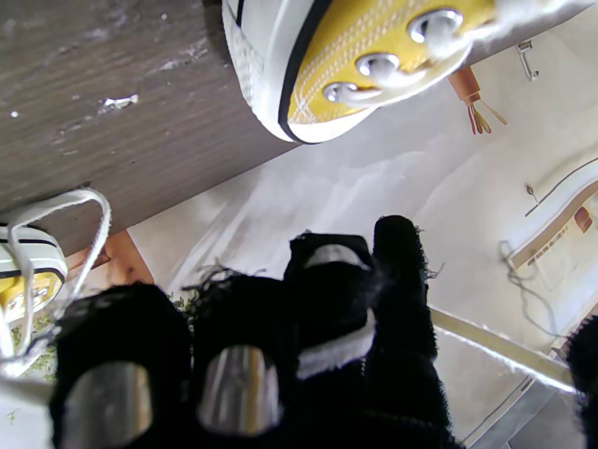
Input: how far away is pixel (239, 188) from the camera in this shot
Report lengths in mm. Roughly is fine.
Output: Around 506 mm
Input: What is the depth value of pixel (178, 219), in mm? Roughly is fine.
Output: Around 467 mm
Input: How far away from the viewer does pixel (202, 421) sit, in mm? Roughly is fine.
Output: Around 69 mm
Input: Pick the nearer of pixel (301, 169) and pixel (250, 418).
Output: Pixel (250, 418)
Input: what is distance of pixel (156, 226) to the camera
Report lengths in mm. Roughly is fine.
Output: Around 454 mm
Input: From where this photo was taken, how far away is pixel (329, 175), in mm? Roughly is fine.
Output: Around 565 mm
